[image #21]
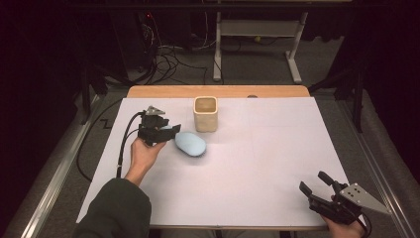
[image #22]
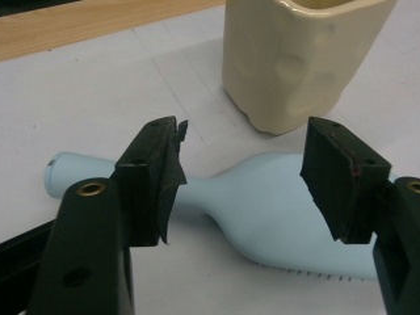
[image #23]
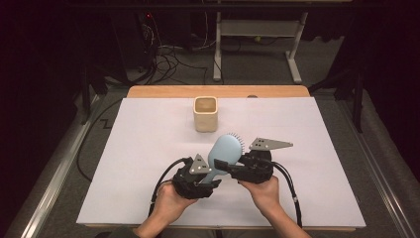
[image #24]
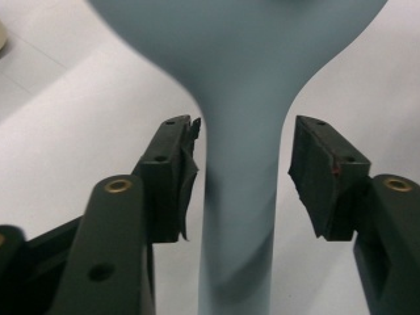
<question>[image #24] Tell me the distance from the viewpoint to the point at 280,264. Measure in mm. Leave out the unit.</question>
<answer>159</answer>
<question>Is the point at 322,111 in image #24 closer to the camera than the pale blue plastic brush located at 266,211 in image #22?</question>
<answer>No.</answer>
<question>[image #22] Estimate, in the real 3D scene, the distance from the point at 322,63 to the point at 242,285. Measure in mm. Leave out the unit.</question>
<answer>141</answer>
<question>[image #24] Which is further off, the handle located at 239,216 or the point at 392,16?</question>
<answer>point at 392,16</answer>
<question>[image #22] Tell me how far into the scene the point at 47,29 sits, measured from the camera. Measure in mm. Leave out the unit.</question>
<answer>314</answer>
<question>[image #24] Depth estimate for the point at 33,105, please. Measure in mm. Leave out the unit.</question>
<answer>210</answer>
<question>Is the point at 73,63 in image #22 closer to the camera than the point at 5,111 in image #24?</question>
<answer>No.</answer>
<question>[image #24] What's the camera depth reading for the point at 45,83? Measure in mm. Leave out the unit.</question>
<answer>218</answer>
